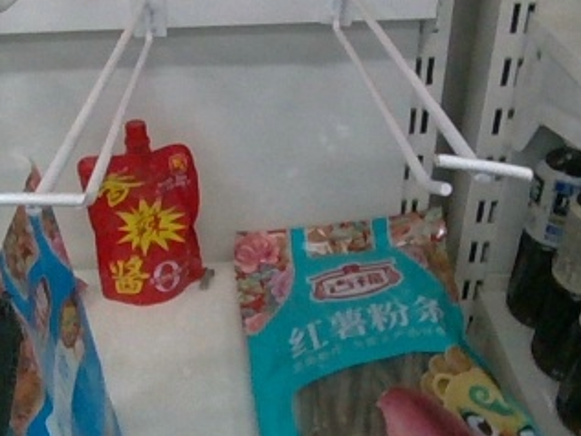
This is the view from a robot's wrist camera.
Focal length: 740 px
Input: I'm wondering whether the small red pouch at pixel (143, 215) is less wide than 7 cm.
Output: No.
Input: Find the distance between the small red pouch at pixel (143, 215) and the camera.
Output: Roughly 63.3 cm.
